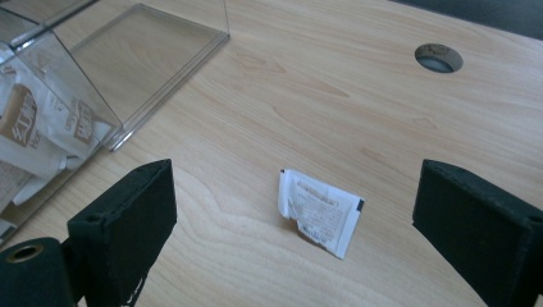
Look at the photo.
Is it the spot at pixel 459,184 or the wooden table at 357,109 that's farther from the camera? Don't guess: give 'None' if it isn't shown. The wooden table at 357,109.
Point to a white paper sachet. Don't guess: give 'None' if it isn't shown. 318,212
